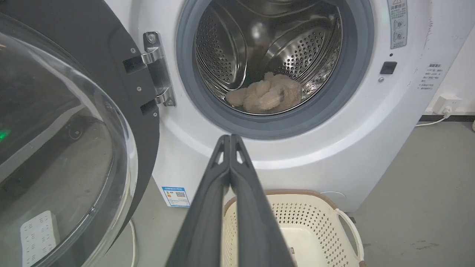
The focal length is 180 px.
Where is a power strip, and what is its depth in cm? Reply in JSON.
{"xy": [38, 230], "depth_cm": 22.4}
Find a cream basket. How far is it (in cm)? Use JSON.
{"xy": [307, 213], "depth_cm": 51.7}
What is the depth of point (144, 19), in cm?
28.8
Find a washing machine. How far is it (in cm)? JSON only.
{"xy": [123, 69], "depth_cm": 25.6}
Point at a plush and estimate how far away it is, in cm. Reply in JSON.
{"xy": [271, 95], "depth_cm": 49.3}
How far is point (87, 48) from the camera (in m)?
0.211
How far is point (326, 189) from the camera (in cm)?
48.6
